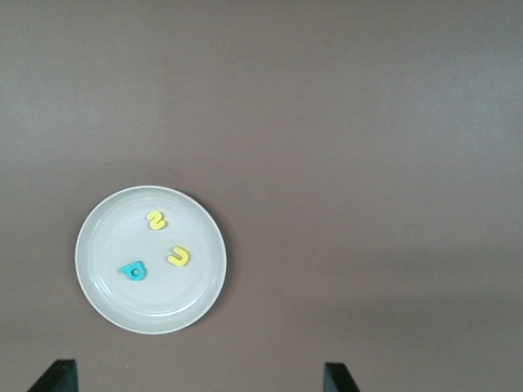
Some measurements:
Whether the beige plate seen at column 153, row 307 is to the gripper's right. no
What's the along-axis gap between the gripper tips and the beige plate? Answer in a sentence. The beige plate is 39.9cm ahead.
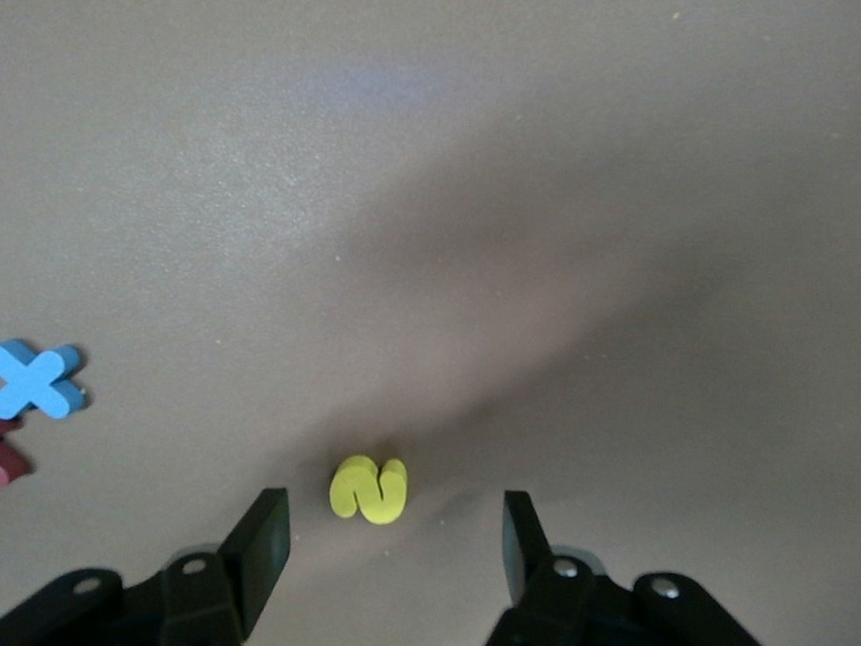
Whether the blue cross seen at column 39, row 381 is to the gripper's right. no
